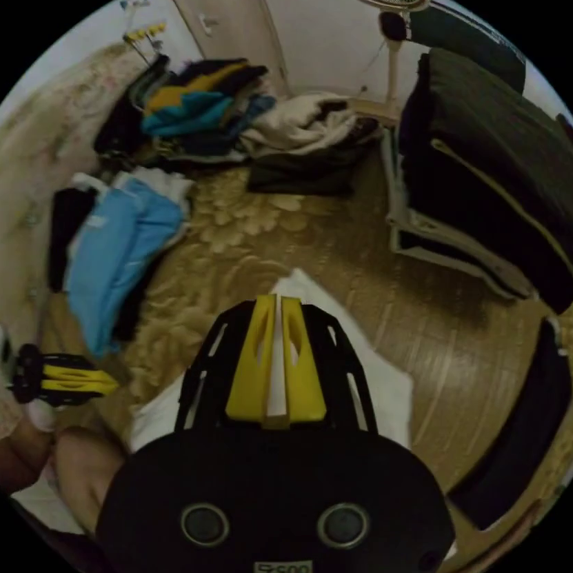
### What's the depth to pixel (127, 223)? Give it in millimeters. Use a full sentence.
Pixel (127, 223) is at a depth of 304 mm.

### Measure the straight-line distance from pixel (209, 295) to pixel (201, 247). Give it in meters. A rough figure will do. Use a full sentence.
Taking depth into account, pixel (209, 295) and pixel (201, 247) are 0.11 m apart.

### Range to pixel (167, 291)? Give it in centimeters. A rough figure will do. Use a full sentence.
Pixel (167, 291) has a depth from the camera of 35 cm.

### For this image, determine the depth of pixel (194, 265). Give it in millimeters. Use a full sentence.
In camera coordinates, pixel (194, 265) has a depth of 351 mm.

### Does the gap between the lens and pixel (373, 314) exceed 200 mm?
Yes.

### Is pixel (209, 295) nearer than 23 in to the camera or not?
Yes.

